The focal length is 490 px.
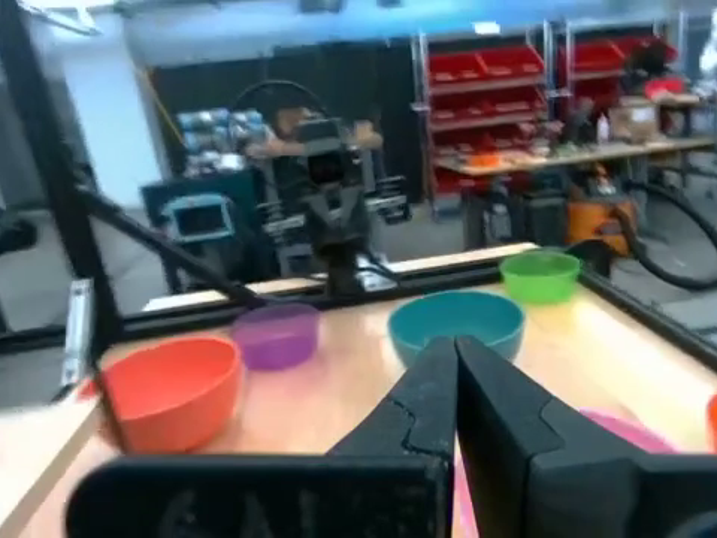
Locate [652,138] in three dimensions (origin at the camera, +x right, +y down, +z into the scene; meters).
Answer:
(2.114, -0.943, 3.302)

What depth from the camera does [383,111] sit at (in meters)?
4.62

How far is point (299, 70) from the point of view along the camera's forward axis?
454.4 cm

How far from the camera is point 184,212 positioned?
268.2cm

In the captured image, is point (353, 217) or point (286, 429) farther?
point (353, 217)

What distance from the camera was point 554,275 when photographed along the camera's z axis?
25.44 inches

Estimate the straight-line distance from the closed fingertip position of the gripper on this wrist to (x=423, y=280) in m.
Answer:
0.68

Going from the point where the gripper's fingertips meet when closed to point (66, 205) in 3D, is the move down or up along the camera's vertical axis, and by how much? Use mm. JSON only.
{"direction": "up", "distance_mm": 105}

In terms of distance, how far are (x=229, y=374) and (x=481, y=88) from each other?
14.901 feet

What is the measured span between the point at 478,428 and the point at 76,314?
28.89 inches

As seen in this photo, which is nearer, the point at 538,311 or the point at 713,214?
the point at 538,311

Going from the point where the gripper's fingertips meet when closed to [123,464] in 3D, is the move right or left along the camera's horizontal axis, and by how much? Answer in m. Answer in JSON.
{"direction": "left", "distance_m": 0.037}

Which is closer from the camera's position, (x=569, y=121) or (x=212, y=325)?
(x=212, y=325)

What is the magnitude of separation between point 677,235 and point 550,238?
3.640ft

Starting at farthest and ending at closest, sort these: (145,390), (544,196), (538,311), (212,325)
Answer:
(544,196) > (212,325) > (538,311) > (145,390)

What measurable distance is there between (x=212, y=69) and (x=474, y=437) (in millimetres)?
4988

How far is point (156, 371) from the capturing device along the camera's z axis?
53.9cm

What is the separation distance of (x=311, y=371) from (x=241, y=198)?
7.624 ft

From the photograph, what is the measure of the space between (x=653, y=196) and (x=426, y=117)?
2.08 meters

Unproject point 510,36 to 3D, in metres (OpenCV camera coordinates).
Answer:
(1.464, -2.240, 4.549)

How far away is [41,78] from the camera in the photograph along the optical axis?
0.64 meters

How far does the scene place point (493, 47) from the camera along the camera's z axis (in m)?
4.53

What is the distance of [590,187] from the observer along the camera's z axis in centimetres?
308.8

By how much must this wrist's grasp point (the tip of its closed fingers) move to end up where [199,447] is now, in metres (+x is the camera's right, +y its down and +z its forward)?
(-0.168, 0.148, 0.358)

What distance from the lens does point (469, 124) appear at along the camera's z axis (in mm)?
4495

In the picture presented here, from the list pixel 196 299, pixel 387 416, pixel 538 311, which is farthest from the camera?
pixel 196 299

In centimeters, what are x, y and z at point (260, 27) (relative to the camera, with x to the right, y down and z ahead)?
(-89.2, -222.5, 455.3)
